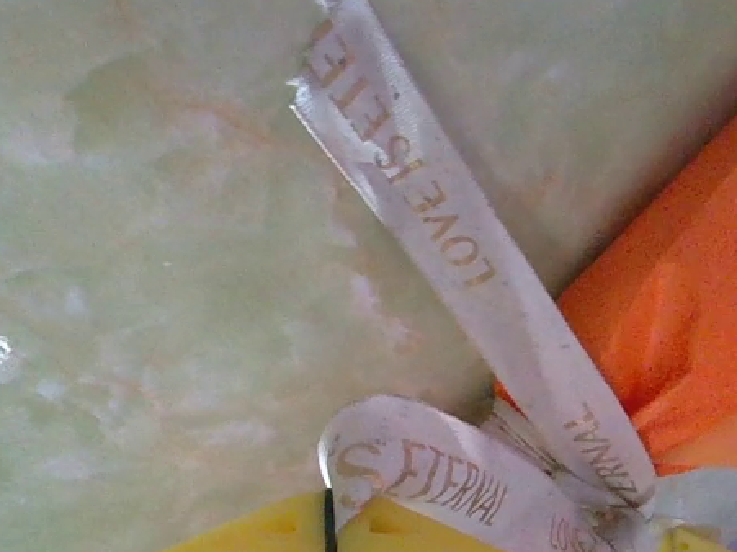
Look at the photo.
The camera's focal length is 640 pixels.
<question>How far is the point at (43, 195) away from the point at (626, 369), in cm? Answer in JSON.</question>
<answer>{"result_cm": 16.6}</answer>
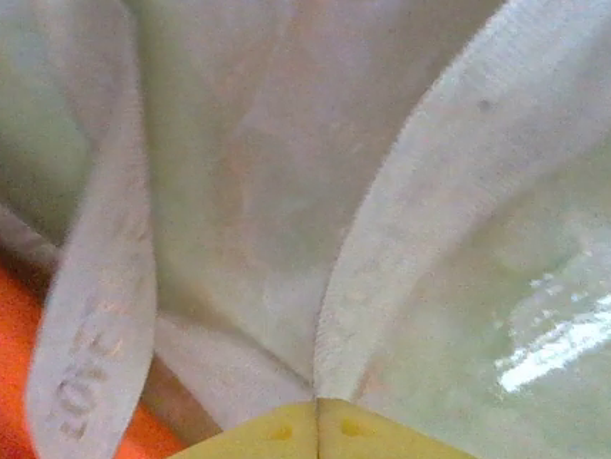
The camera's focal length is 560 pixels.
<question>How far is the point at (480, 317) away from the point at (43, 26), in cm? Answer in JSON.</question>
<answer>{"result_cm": 10.1}</answer>
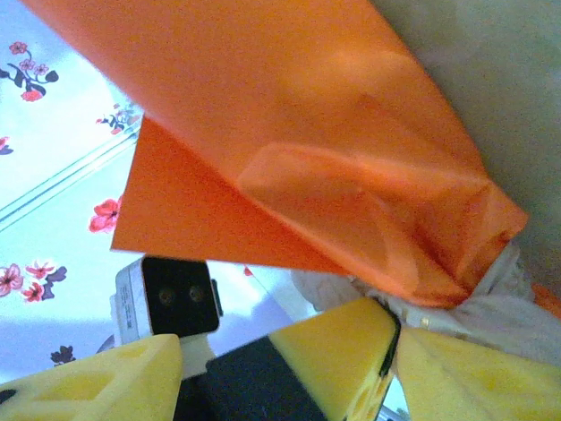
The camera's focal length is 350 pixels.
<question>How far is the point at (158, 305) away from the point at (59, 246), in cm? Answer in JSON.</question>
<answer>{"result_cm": 71.0}</answer>
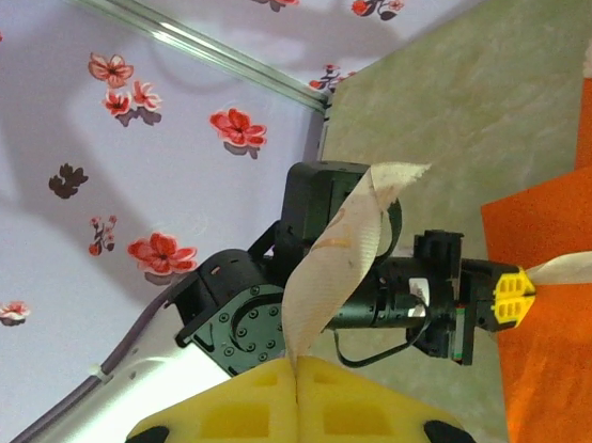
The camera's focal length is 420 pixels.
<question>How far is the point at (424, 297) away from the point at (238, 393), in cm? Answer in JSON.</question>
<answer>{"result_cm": 25.2}</answer>
